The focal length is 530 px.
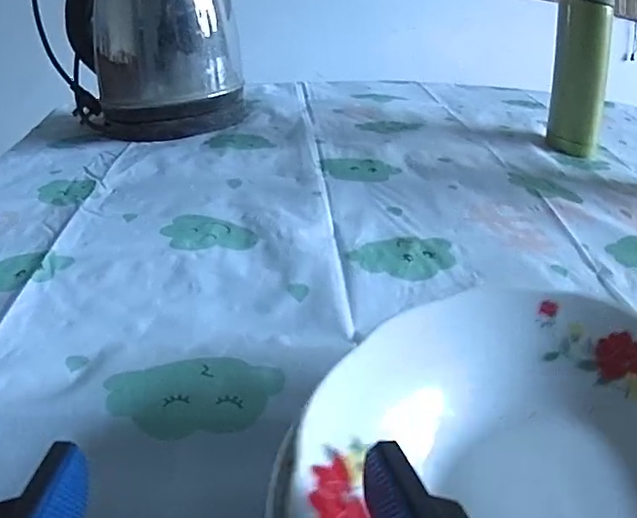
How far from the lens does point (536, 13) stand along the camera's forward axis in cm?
167.3

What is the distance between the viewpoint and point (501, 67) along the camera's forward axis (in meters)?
1.774

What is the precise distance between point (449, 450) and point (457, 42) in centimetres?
181.8

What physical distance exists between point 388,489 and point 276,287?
0.603 feet

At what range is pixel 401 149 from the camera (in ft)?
1.520

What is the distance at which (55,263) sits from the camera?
0.295 metres

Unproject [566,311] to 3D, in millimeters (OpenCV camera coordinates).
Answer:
(99, 18, 192)

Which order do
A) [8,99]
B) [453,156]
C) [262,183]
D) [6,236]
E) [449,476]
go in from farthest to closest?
1. [8,99]
2. [453,156]
3. [262,183]
4. [6,236]
5. [449,476]

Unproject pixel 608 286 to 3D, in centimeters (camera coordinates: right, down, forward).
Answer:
(18.0, 1.2, 29.0)

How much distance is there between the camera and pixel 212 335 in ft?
0.793

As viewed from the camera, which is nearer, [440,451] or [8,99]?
[440,451]

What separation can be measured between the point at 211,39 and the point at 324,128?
5.78 inches

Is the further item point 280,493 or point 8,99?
point 8,99

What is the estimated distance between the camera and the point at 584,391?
18.2 cm

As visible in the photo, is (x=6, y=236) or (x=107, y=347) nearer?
(x=107, y=347)

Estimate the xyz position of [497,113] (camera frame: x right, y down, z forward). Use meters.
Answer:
(0.223, -0.180, 0.605)

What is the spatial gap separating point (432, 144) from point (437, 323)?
33.1 cm

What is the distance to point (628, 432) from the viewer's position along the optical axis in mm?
166

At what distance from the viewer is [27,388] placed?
202 mm

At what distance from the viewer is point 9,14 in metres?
1.479

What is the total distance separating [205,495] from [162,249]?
176 millimetres

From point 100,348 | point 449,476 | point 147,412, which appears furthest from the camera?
point 100,348

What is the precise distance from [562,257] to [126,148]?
1.293ft
